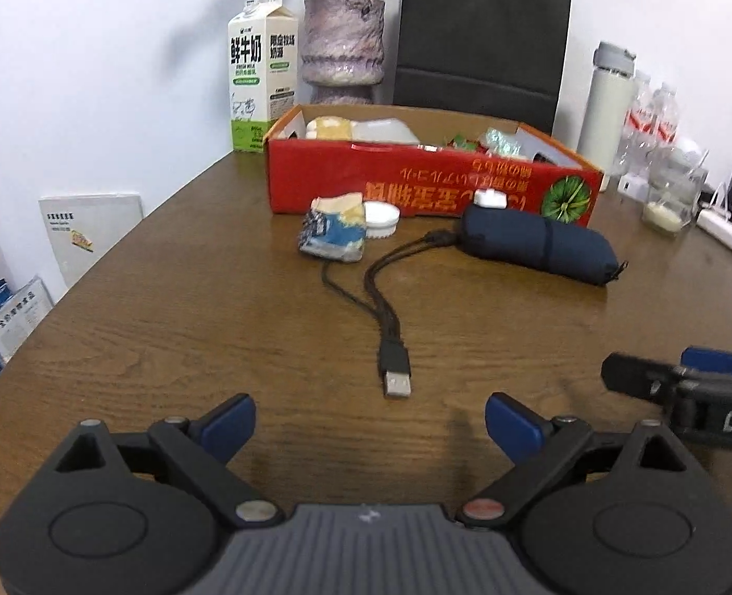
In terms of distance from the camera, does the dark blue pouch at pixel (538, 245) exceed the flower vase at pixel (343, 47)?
No.

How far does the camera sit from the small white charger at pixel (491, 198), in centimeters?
31.5 cm.

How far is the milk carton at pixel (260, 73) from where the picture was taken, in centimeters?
44.4 cm.

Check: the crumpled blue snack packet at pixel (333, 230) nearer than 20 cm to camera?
No.

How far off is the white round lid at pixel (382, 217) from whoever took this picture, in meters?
0.318 m.

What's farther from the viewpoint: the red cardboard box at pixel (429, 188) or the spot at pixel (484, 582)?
The red cardboard box at pixel (429, 188).

